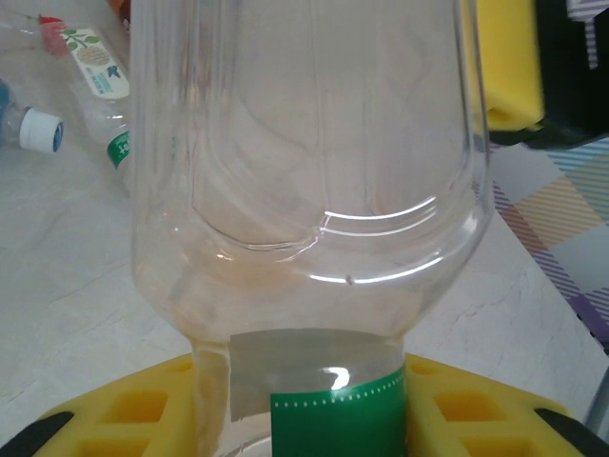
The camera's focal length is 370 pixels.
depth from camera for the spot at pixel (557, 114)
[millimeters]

Close to 125 mm.

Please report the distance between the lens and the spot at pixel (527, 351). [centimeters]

That's 45.0 cm.

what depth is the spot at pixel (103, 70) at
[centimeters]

Depth: 30.4 cm.

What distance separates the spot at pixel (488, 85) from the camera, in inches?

Looks like 4.8 in.

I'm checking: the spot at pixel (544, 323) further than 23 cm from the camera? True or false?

True.

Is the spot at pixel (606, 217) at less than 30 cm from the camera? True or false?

False.

